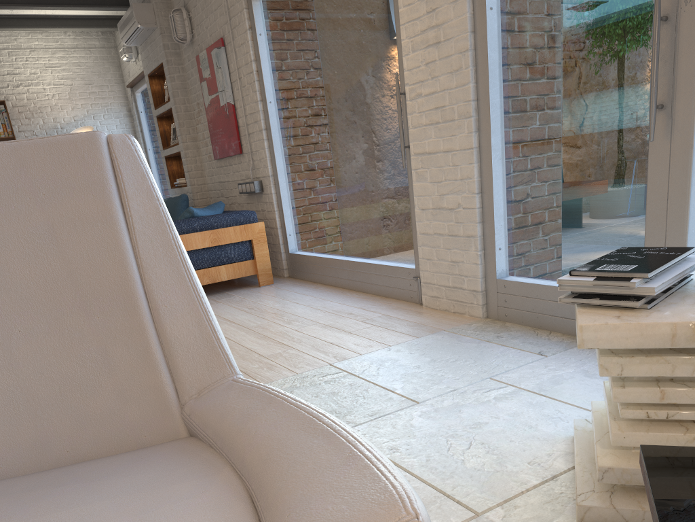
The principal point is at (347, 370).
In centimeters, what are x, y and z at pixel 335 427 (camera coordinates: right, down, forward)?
(-2, 8, 85)

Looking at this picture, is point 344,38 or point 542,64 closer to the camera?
point 542,64

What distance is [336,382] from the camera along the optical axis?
2.58m

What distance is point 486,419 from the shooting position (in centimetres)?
204

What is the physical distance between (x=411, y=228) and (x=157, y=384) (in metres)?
2.87

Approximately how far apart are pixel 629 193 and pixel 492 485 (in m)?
1.52

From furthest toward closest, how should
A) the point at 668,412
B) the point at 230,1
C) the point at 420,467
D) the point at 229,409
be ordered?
the point at 230,1
the point at 420,467
the point at 668,412
the point at 229,409

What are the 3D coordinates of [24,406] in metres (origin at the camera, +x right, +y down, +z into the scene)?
(-0.60, 0.06, 1.11)

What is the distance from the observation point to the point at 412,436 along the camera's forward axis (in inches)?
78.3

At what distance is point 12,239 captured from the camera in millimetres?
1115

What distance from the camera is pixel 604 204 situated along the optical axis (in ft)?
8.35

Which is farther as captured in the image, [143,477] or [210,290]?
[210,290]

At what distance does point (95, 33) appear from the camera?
8070mm

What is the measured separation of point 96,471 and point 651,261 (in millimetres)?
1284

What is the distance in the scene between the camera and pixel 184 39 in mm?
5704

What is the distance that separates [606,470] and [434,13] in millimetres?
2567

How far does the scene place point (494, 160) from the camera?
295cm

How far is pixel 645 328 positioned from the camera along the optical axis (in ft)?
4.00

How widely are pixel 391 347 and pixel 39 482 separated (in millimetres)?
2099

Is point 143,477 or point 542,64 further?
point 542,64

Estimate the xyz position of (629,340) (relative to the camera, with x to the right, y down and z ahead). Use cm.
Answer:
(59, -6, 124)

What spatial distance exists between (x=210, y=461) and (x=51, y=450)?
0.35 meters

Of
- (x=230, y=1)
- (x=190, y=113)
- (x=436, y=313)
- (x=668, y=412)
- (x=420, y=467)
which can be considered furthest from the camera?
(x=190, y=113)
